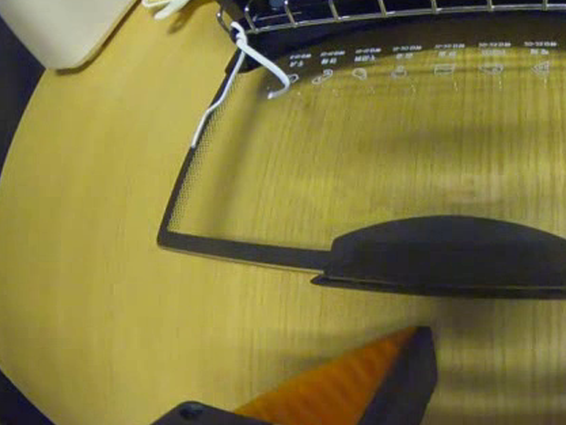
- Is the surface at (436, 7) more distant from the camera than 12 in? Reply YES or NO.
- NO
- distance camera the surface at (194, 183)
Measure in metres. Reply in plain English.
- The camera is separated from the surface at (194, 183) by 0.268 m.
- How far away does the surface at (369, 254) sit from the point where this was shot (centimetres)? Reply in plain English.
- Measured from the camera, the surface at (369, 254) is 19.3 cm away.
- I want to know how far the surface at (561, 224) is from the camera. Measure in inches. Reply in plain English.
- The surface at (561, 224) lies at roughly 6.0 in from the camera.
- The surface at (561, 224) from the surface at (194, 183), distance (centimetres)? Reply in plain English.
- The distance from the surface at (561, 224) to the surface at (194, 183) is 20.3 cm.
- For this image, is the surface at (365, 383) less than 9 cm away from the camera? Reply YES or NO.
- NO
